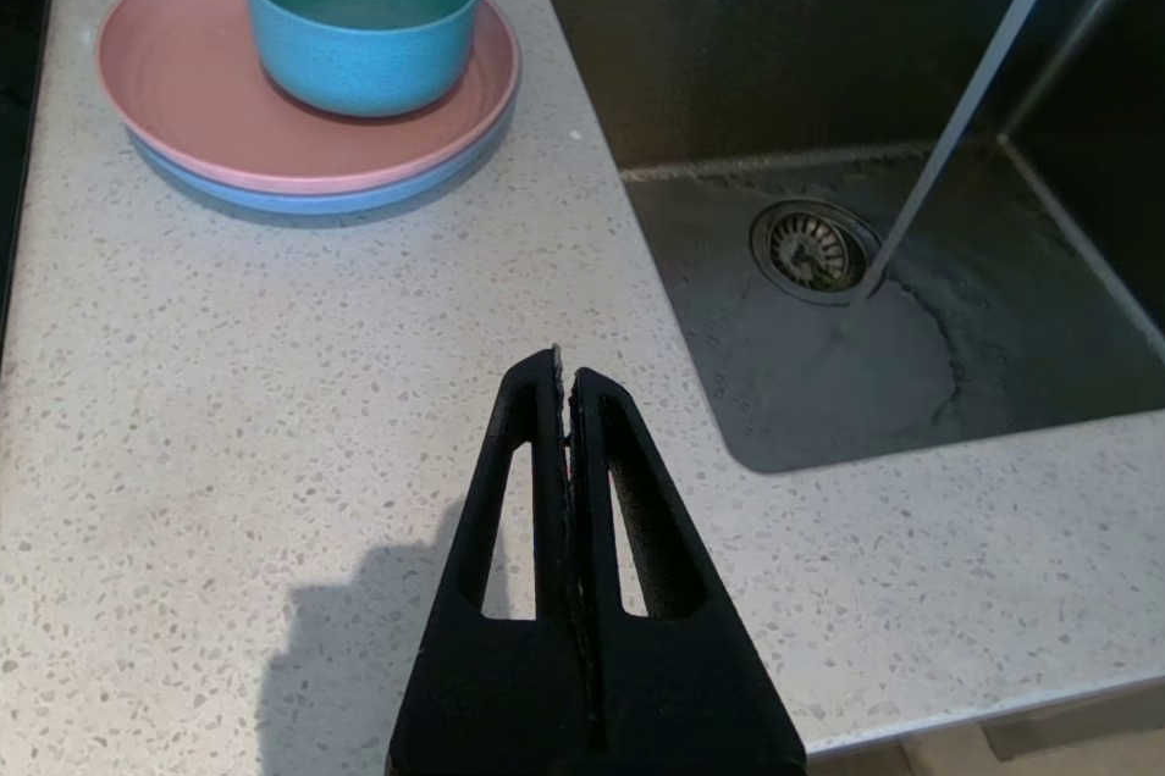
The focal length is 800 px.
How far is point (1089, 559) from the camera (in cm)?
28.1
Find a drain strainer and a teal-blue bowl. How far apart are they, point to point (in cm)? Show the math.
Drain strainer: at (812, 243), depth ≈ 65.7 cm
Teal-blue bowl: at (377, 72), depth ≈ 33.8 cm
Difference across the image ≈ 31.4 cm
Depth difference = 65.7 - 33.8 = 31.9 cm
Straight-line distance = √(difference across the image² + depth difference²) = √(31.4² + 31.9²) = 44.8 cm
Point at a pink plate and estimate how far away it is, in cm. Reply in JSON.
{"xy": [199, 103], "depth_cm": 35.8}
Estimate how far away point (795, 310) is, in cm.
61.8
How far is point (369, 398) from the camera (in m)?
0.291
